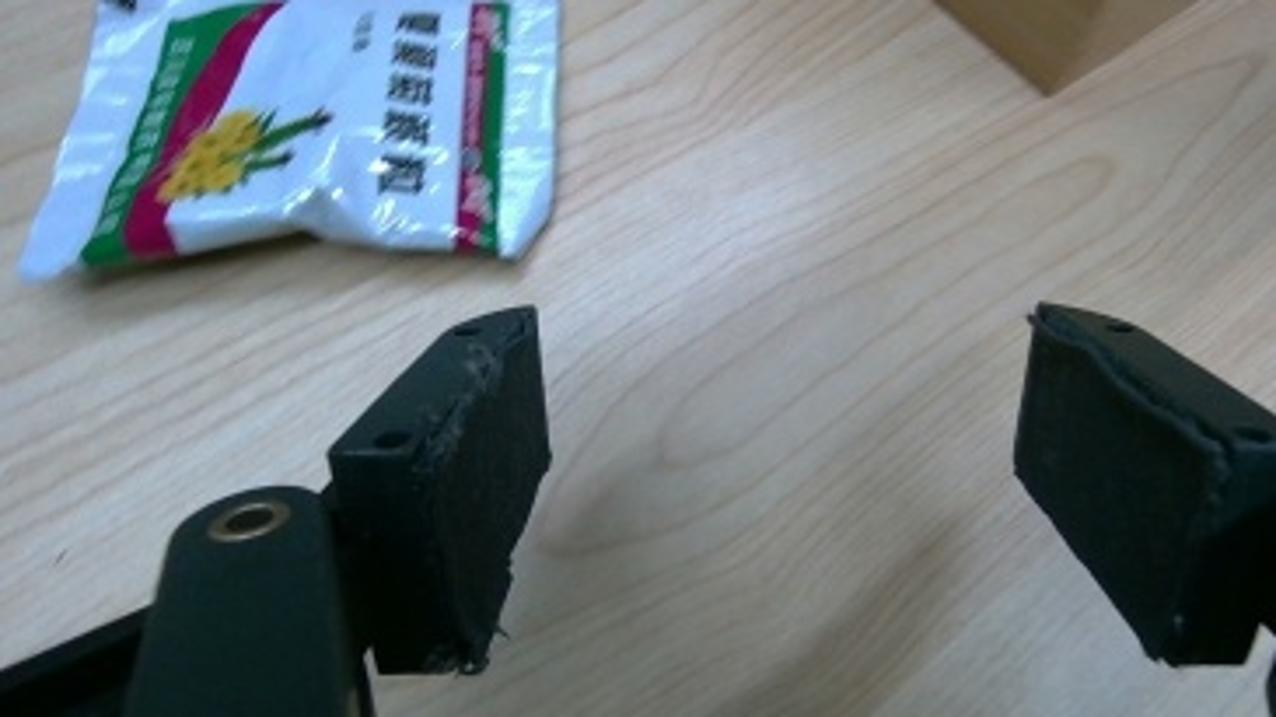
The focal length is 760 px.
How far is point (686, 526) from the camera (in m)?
0.11
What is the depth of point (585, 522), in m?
0.11
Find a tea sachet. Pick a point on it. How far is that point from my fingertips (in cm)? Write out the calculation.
Where the fingertips would meet: at (767, 345), depth ≈ 10.8 cm
Tea sachet: at (295, 117), depth ≈ 12.6 cm
Forward = object depth − fingertip depth = 12.6 − 10.8 = 1.8 cm
Right of the fingertips ≈ -7.8 cm
Down from the fingertips ≈ -3.9 cm
Total distance = √(forward² + right² + down²) = √(1.8² + (-7.8)² + (-3.9)²) = 8.9 cm
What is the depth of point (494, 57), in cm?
13.9
